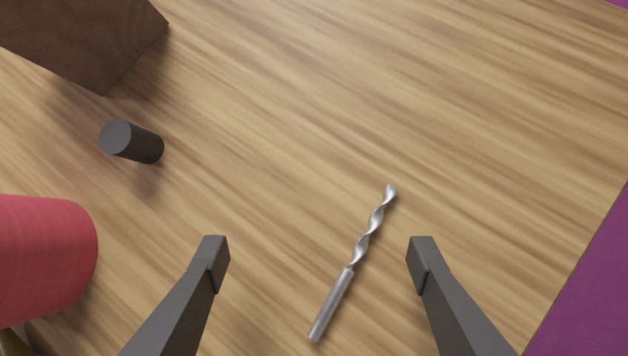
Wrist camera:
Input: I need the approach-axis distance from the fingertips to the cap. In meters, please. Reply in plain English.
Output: Approx. 0.040 meters.
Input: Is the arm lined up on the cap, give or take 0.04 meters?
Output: No
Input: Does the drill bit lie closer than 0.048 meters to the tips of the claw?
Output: Yes
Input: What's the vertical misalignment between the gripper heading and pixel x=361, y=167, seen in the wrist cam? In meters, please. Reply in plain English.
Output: It's 0.018 meters up.
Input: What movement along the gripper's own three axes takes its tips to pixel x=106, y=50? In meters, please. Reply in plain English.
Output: Pixel x=106, y=50 is 0.119 meters to the left, 0.068 meters up and 0.082 meters forward.
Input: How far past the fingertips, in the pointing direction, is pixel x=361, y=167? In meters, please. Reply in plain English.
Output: Around 0.037 meters to go.
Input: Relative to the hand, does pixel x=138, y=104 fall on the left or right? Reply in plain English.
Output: That's left.
